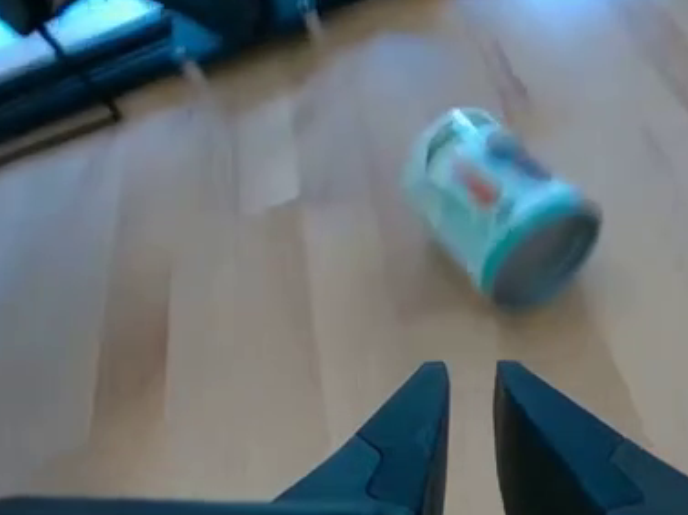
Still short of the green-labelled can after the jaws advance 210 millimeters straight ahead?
nope
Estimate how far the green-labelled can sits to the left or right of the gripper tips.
32 millimeters to the right
